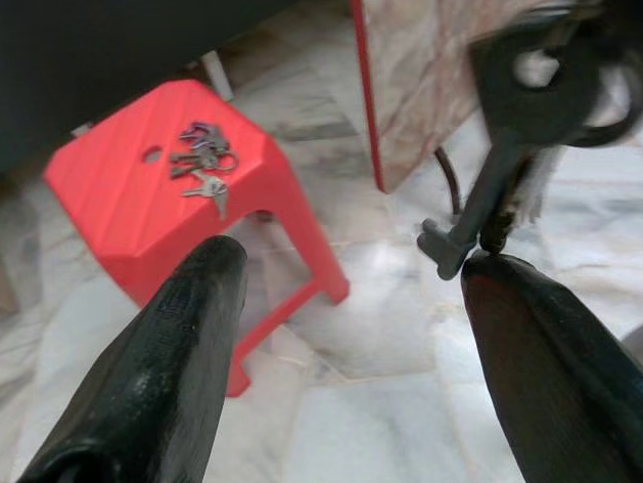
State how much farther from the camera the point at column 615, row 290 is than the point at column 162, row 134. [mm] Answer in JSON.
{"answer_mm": 232}
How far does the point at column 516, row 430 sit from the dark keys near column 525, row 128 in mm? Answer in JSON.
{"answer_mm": 62}
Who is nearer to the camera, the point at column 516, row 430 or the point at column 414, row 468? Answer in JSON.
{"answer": "point at column 516, row 430"}
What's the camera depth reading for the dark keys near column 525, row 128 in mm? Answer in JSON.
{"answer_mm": 90}
